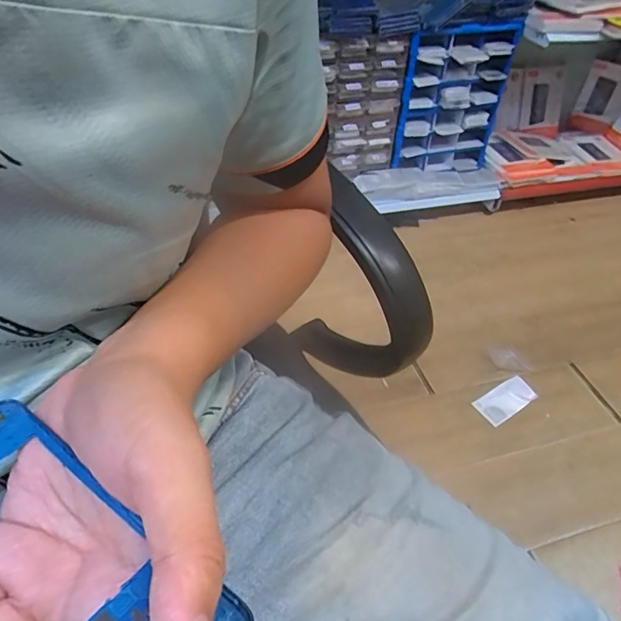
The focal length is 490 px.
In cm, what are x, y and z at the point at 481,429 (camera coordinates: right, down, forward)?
(39.2, 27.4, 112.8)

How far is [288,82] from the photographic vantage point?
28.8cm

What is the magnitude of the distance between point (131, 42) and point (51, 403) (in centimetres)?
15.6

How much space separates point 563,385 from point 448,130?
0.91m

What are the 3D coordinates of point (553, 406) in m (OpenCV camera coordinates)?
(0.582, 0.230, 1.177)

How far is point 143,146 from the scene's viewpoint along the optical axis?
0.21 metres

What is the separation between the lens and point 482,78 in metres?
1.60

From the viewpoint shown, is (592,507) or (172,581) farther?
(592,507)

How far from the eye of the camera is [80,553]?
192 mm

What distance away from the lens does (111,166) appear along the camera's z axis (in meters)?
0.21

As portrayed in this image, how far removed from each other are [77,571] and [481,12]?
1669mm

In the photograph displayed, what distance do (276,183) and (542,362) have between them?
1127 millimetres

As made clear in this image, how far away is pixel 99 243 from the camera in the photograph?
0.755 ft

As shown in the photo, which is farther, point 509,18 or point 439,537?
point 509,18

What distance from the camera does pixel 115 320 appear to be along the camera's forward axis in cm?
28.5

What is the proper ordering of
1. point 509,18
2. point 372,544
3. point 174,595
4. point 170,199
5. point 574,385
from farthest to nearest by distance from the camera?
point 509,18
point 574,385
point 372,544
point 170,199
point 174,595

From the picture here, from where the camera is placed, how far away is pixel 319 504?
0.36 m

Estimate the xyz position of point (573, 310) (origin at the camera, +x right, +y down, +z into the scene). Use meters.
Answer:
(0.752, 0.001, 1.405)

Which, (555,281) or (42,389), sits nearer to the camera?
(42,389)

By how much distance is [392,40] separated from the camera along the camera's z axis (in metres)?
1.43

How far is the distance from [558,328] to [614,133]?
110.2 cm

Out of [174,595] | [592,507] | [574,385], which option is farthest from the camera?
[574,385]

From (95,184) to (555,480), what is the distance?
114.3cm
